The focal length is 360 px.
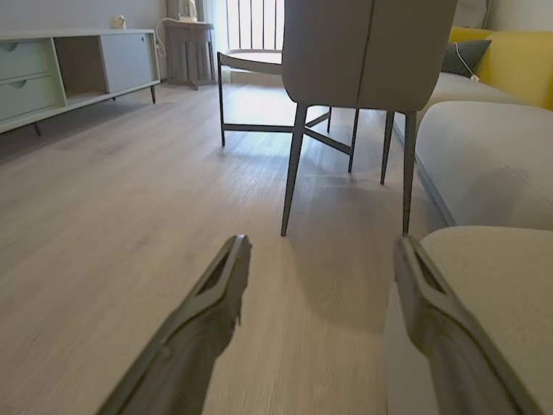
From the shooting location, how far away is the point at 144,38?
2.386 metres

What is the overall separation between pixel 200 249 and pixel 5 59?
124.6 cm

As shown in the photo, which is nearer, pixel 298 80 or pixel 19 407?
pixel 19 407

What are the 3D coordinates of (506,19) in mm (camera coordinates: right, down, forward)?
(1735, -1423, 2434)

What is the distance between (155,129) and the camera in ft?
6.904

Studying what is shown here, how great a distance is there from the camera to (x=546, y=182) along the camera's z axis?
640mm

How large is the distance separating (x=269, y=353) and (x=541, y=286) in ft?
1.700

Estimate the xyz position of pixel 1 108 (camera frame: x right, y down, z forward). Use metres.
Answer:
(-1.120, -0.407, 1.553)

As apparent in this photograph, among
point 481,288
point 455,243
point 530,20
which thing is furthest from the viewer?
point 530,20

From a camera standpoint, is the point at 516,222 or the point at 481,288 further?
the point at 516,222

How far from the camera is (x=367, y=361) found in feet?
2.318

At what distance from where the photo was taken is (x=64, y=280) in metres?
0.953

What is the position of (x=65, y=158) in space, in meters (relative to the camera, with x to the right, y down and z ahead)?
(-0.929, -0.220, 1.689)

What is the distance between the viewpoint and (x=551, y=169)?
2.176 ft

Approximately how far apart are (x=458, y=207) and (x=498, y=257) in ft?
1.944

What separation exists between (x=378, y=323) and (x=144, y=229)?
750mm

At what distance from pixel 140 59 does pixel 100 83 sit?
1.329 feet

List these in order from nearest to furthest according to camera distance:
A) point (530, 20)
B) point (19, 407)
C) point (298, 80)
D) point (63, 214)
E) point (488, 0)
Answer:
1. point (19, 407)
2. point (298, 80)
3. point (63, 214)
4. point (530, 20)
5. point (488, 0)

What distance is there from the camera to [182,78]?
11.207ft

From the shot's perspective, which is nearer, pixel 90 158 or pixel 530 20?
pixel 90 158

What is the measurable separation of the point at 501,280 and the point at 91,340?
0.760 metres

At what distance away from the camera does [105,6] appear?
2.569m

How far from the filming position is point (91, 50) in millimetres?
2012
